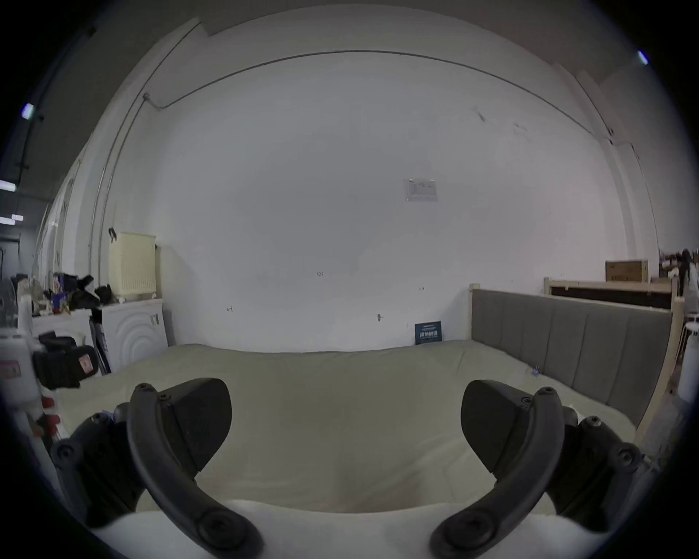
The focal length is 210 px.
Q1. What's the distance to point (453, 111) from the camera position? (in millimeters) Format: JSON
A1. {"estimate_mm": 1178}

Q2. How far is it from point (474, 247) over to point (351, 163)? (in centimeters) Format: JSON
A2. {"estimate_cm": 97.4}

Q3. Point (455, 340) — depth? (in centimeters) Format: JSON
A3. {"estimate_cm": 114.6}

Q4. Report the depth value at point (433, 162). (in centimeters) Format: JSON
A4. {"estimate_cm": 119.9}

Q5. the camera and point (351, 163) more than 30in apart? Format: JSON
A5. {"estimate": true}

